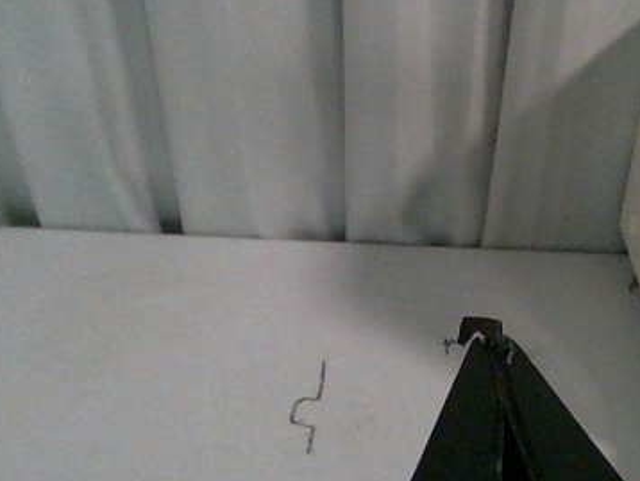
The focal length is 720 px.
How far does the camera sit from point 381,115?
0.478m

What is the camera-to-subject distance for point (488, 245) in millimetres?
535

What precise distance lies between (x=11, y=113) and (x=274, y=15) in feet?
0.681

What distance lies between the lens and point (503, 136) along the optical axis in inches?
18.53

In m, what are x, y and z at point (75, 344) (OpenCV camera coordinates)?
(-0.154, 0.065, 0.486)

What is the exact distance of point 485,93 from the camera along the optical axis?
460 millimetres

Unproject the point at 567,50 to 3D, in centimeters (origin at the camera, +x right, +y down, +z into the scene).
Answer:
(15.5, -11.9, 42.7)

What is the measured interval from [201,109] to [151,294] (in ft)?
0.437

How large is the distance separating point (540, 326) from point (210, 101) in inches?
10.67

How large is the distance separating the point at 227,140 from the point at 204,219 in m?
0.076

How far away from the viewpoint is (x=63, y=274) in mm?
544

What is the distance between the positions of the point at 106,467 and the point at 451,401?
1.186ft

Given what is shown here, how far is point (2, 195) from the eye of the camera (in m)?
0.597

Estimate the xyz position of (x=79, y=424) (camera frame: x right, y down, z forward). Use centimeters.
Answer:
(-13.4, 10.3, 43.1)

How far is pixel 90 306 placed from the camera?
0.513m

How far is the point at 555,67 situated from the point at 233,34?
208 mm

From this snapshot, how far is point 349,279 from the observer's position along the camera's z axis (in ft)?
1.713

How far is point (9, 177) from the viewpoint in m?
0.583
